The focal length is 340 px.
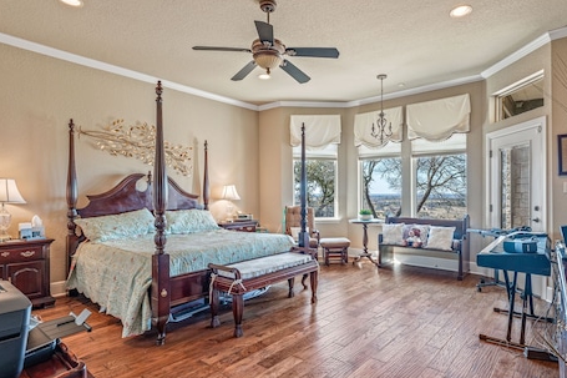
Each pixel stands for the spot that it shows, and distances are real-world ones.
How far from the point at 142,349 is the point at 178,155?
328 cm

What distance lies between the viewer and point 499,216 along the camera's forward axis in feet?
14.4

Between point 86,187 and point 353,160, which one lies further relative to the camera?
point 353,160

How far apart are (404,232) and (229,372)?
3638mm

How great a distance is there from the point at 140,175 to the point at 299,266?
278 centimetres

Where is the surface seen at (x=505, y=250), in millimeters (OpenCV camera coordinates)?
(1745, 479, 2476)

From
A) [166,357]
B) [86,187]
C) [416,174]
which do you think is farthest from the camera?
[416,174]

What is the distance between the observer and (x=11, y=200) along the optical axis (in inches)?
145

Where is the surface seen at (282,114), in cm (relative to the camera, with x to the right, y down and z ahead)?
(1, -141, 640)

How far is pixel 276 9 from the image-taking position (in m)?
3.15

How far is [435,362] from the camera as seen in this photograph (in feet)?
7.79

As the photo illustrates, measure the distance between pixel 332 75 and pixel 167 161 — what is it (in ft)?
9.20

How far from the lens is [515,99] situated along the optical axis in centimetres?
426

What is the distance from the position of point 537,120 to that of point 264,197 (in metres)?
4.53

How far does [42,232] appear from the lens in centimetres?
400

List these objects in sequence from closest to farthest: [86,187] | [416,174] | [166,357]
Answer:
[166,357] < [86,187] < [416,174]

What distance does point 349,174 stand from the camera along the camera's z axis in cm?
627

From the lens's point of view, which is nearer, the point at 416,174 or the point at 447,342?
the point at 447,342

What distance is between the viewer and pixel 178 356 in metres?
2.67

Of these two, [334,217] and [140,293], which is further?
[334,217]

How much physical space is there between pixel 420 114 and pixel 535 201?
88.1 inches

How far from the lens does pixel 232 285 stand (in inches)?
120

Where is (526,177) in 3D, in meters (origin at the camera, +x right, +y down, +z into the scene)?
(2.99, -0.14, 3.88)
